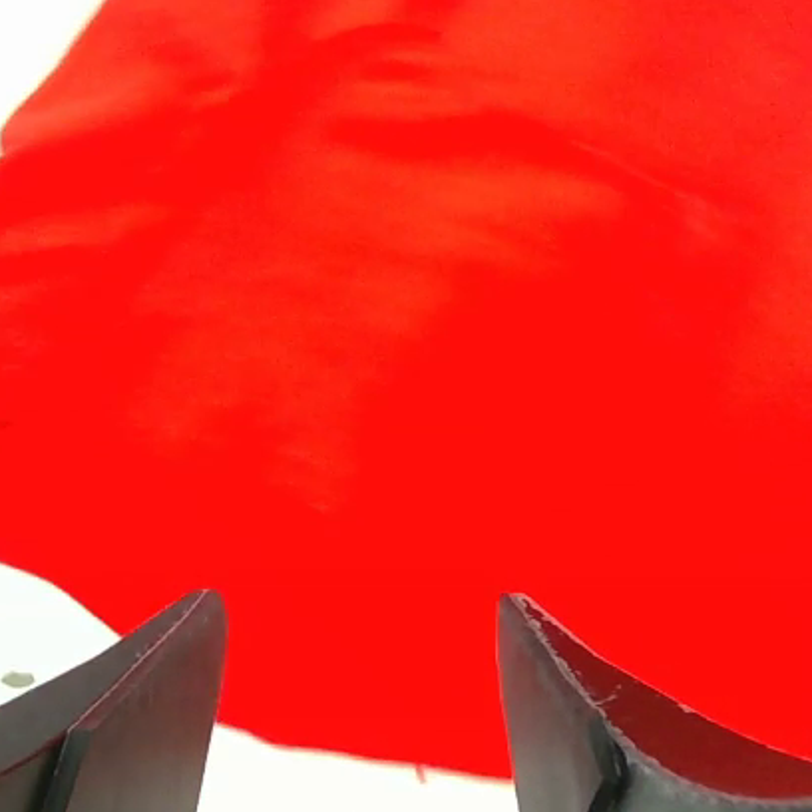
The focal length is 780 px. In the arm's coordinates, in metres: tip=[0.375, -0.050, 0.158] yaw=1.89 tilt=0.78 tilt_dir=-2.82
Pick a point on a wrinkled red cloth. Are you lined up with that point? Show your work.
Wrinkled red cloth: at (363, 315)
Where the gripper would land if it went straight down: (377, 521)
Error right in the image: about -0.006 m
Error up in the image: about 0.078 m
Image right, in the arm's axes = (cos(yaw), sin(yaw)) = (cos(1.89), sin(1.89)) = (-0.314, 0.949)
Image up, in the arm's axes = (-sin(yaw), cos(yaw)) = (-0.949, -0.314)
Move = error right * image right + error up * image up = -0.006 * (-0.314, 0.949) + 0.078 * (-0.949, -0.314) = (-0.072, -0.030) m
New position = tip + move = (0.375, -0.050) + (-0.072, -0.030) = (0.303, -0.080) m
Length of the move = sqrt((-0.072)^2 + (-0.030)^2) = 0.078 m
Lined up (within 0.02 m)? 0.078 >= 0.02, so no
